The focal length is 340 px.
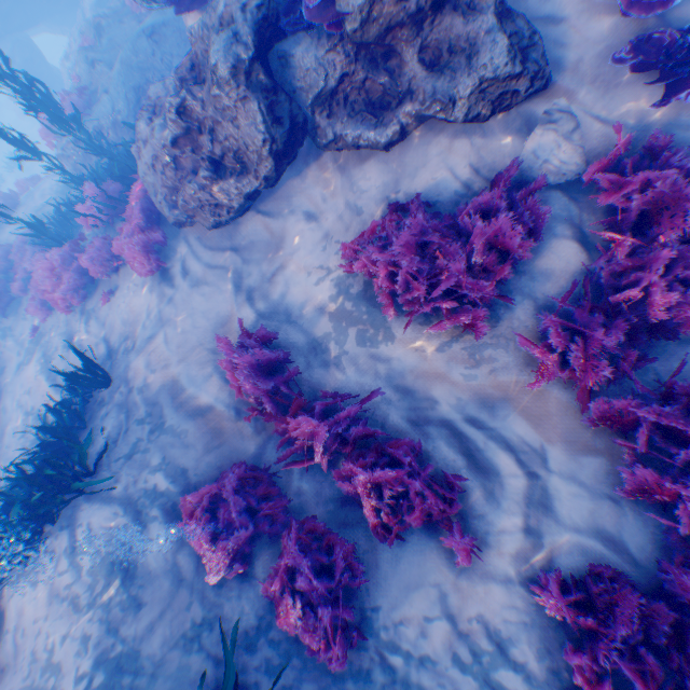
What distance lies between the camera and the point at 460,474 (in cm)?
397

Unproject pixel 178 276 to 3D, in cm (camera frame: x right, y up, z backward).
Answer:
(-336, 138, -696)

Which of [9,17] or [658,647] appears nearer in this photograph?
[658,647]

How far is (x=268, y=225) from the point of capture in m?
6.41

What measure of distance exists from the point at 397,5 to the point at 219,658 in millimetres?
7768

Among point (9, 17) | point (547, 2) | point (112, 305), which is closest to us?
point (547, 2)

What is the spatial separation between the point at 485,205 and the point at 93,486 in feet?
22.9

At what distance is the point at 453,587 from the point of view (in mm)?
3578

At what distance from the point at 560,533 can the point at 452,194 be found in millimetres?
4241

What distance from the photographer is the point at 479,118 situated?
4.46m

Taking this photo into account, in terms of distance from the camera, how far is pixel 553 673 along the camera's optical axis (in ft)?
10.0

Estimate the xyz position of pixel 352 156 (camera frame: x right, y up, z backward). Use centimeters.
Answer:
(11, 307, -562)

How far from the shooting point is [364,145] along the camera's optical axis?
17.3ft

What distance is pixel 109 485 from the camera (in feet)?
17.2

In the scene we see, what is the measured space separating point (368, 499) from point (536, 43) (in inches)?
229

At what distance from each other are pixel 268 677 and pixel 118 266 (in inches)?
341

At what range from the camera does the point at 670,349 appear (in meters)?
3.95

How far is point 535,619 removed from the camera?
324 centimetres

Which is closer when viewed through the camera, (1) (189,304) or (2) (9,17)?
(1) (189,304)

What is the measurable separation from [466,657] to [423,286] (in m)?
3.90

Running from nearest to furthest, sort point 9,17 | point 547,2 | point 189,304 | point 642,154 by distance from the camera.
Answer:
point 642,154 < point 547,2 < point 189,304 < point 9,17

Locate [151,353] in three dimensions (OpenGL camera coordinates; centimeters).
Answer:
(-365, -15, -650)
